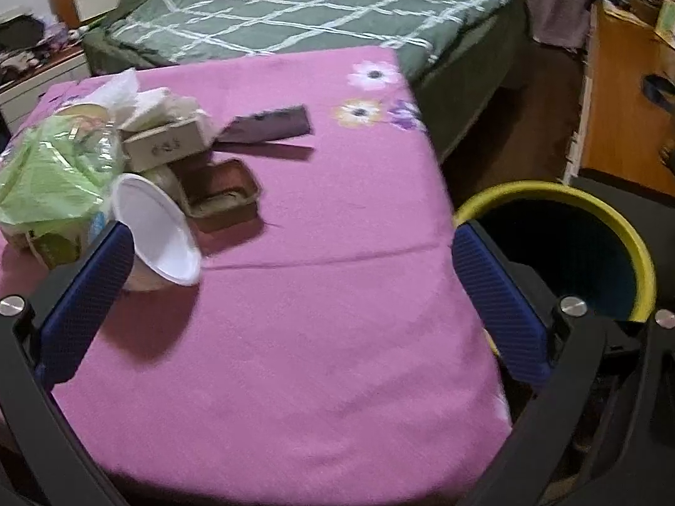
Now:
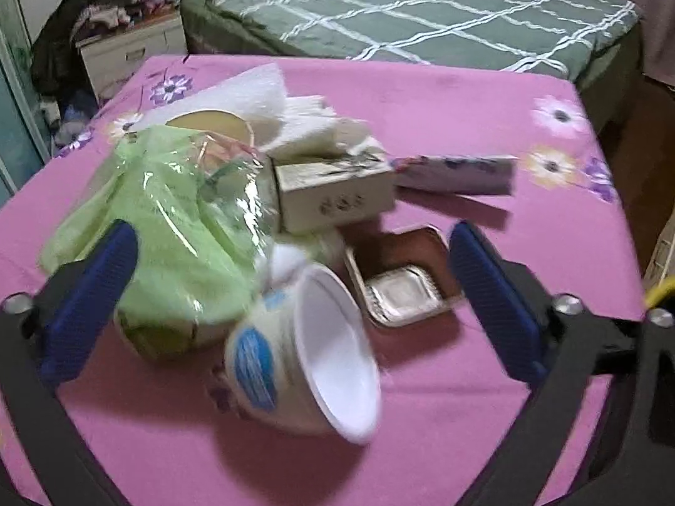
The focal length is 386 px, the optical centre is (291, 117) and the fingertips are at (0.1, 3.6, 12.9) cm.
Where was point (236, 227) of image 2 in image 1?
[98, 169]
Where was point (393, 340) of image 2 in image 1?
[213, 237]
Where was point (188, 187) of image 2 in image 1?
[67, 147]
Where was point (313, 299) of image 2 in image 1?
[143, 203]
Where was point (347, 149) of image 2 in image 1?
[176, 117]
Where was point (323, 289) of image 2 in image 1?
[148, 196]
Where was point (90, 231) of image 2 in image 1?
[9, 185]
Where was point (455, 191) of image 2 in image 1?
[267, 138]
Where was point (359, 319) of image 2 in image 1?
[183, 221]
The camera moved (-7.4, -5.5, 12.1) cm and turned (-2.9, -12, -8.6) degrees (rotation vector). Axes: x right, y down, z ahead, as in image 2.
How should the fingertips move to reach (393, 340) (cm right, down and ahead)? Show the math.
Same point in image 1: (213, 237)
Lens distortion: too large to triangulate
Depth ≈ 19.8 cm
Right of the camera ≈ 6.1 cm
Down from the camera ≈ 13.4 cm
Offset = (right, down, depth) - fingertips = (6.1, 13.4, 19.8) - (0.1, 3.6, 12.9) = (6.0, 9.8, 6.9) cm
Between the fingers? no
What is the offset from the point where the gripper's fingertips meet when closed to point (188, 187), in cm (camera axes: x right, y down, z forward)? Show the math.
Same point in image 1: (67, 147)
Lens distortion: significant, but it mostly cancels in the depth
Without the rotation = (67, 147) rotated by (2.9, 12, 8.6) degrees = (164, 101)
Disparity in y = 101 - 187 = -86 px
Pixels from centre = 101 - 117 = -16 px
Depth = (focal length × move down - pixels from centre × move ahead) / disparity = (386 × (-5.5) - (-16) × 12.1) / (-86) = (-2123 - (-193.6)) / (-86) = -1929.4 / (-86) = 22.4 cm
Right of the camera ≈ -6.2 cm
Down from the camera ≈ 4.2 cm
Offset = (right, down, depth) - fingertips = (-6.2, 4.2, 22.4) - (0.1, 3.6, 12.9) = (-6.3, 0.6, 9.5) cm
Between the fingers? no
